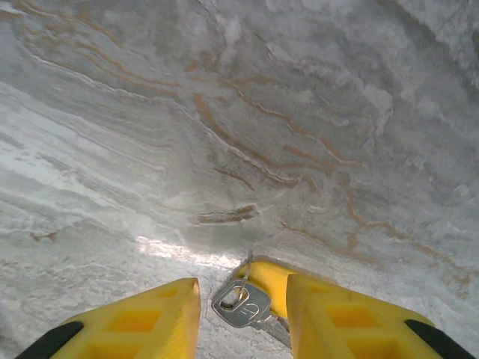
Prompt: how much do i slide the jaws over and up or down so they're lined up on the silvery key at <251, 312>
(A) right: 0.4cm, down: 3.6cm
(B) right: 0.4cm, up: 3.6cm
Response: A

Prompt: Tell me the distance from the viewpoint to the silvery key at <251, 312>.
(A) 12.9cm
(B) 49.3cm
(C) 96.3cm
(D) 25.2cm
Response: A

